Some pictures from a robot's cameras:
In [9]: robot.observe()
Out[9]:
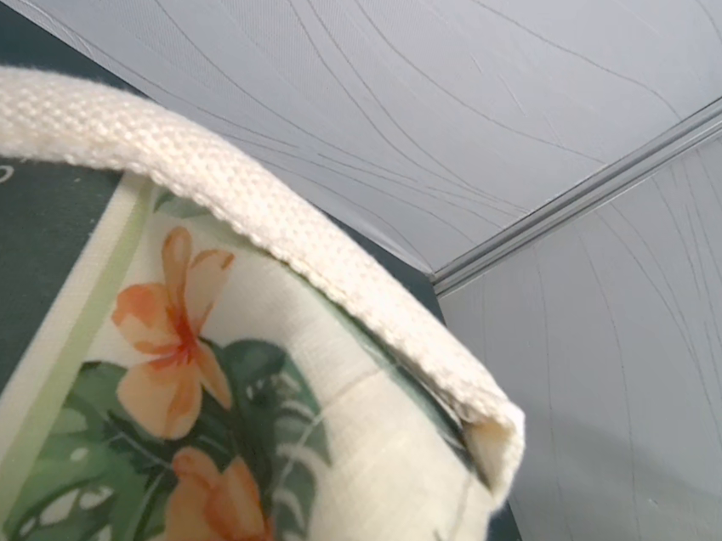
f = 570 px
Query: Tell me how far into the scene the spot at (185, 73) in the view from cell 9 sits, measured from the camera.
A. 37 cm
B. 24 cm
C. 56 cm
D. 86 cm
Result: C
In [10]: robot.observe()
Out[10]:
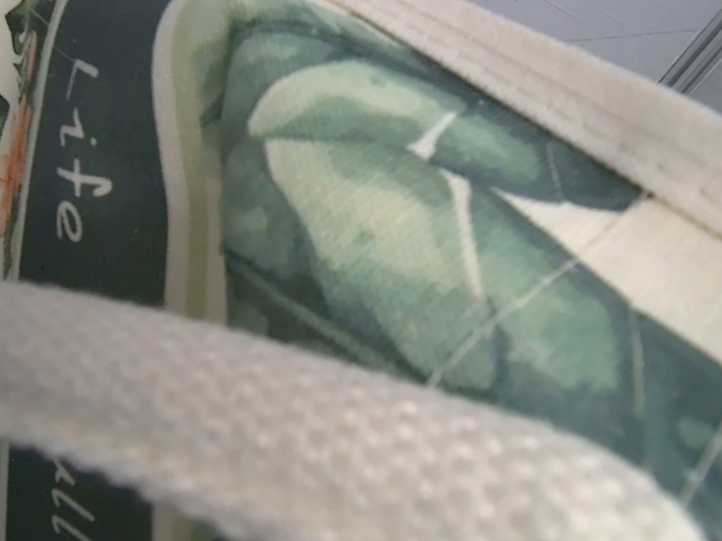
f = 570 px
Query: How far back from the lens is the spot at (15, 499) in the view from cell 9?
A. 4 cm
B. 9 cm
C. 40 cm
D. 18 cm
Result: B
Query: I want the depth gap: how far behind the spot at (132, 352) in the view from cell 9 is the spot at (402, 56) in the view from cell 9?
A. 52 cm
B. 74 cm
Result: A
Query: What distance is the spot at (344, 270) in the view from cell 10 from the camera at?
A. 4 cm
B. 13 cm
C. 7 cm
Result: C
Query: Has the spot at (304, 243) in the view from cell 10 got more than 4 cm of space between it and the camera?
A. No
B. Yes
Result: B
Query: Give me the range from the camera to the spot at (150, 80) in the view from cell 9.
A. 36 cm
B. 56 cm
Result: B
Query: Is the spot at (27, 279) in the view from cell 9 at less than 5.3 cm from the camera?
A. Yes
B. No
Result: B
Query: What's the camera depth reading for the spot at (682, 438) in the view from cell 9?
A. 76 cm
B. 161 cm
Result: A
